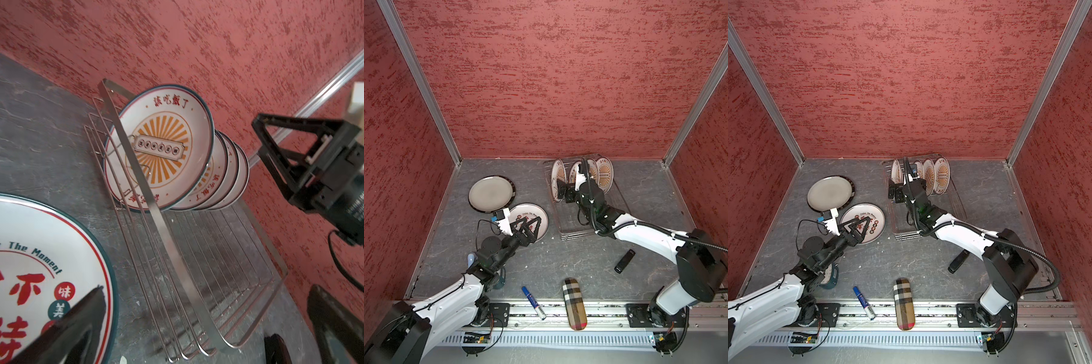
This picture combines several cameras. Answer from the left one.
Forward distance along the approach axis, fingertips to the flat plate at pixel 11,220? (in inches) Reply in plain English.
Along where the gripper points, the separation between its tips and the flat plate at pixel 11,220 is 4.1 in.
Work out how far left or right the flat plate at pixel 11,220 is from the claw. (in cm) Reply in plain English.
With respect to the gripper tips, the lateral displacement of the flat plate at pixel 11,220 is 18.9 cm to the left.
